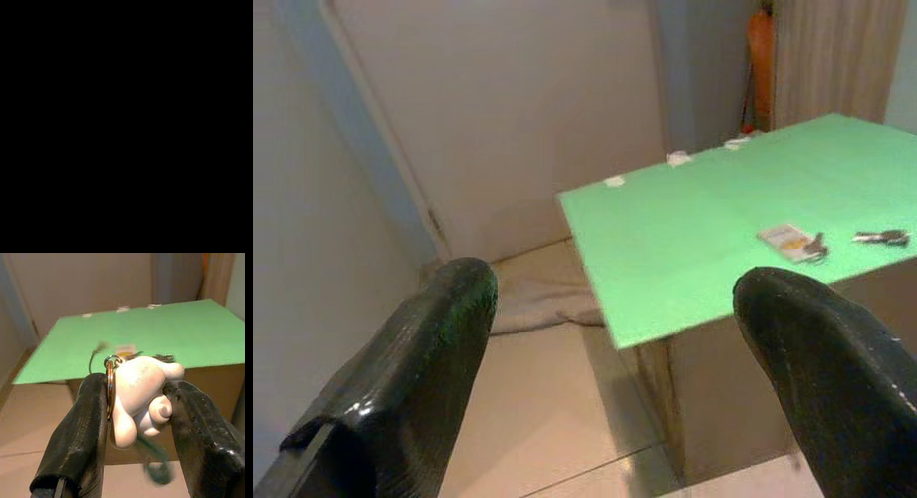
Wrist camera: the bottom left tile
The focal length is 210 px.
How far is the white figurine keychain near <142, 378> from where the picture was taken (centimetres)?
9.2 centimetres
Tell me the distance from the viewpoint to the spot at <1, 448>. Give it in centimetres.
90.6 centimetres
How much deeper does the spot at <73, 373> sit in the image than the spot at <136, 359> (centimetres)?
36.6 centimetres
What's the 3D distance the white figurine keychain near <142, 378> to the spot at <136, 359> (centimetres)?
1.2 centimetres
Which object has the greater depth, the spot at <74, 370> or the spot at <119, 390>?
the spot at <74, 370>
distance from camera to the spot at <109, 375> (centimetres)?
9.5 centimetres
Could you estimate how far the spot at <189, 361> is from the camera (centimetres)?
46.4 centimetres
